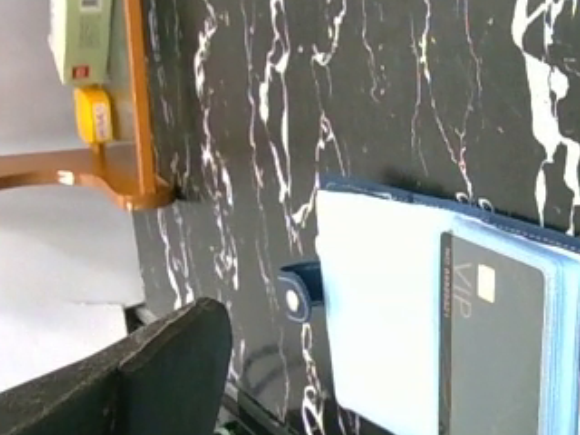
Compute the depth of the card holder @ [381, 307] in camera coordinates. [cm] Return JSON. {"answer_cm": 29.8}
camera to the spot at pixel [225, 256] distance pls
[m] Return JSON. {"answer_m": 0.521}
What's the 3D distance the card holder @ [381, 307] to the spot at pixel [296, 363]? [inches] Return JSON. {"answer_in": 5.9}
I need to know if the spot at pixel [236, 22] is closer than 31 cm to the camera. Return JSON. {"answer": false}
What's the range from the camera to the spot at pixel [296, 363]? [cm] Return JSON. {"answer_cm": 43.6}
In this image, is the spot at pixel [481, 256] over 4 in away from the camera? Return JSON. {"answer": true}
